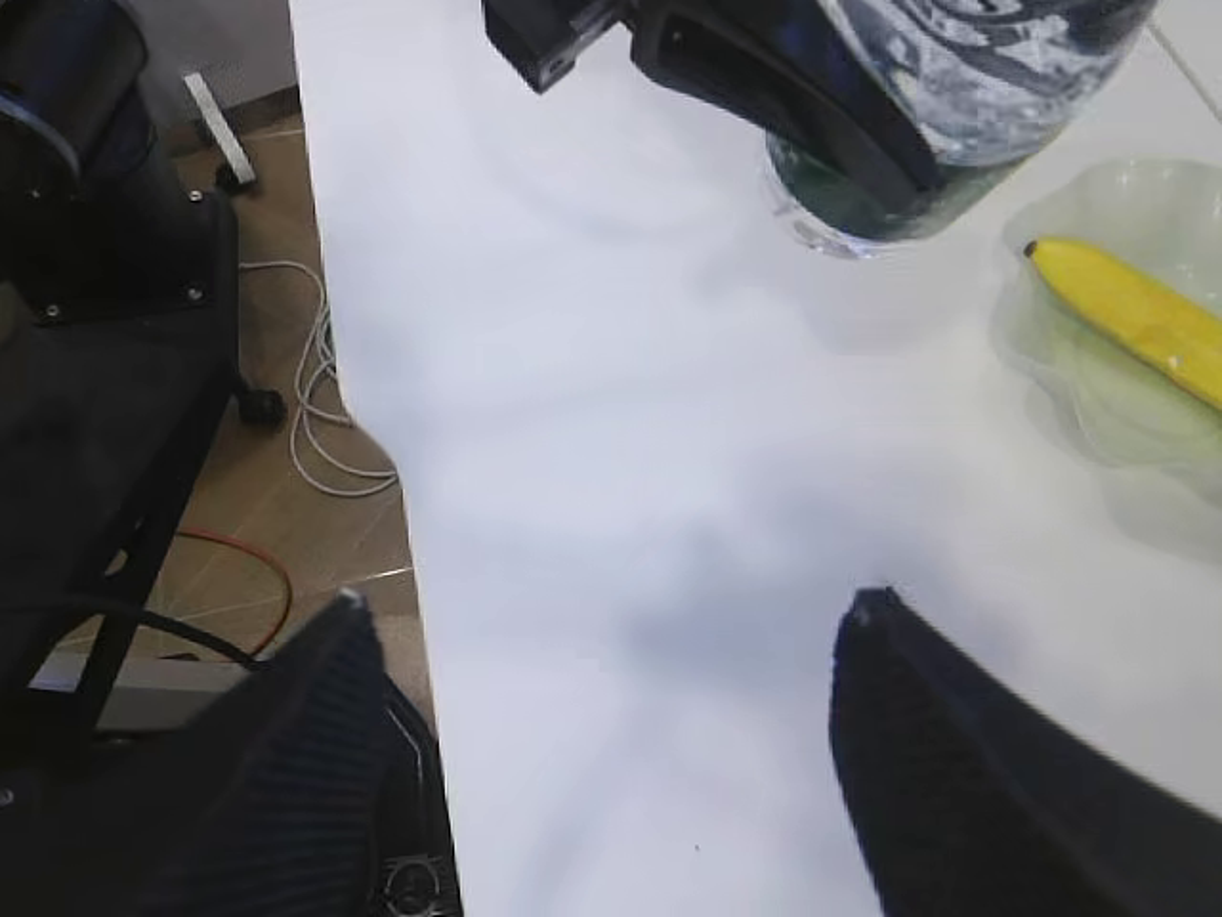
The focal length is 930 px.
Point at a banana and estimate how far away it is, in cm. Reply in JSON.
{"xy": [1127, 316], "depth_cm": 51.8}
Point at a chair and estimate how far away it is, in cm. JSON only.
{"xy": [96, 383], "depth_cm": 51.0}
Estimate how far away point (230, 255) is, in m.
0.553
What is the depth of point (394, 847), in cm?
95.4
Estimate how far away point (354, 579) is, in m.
1.268
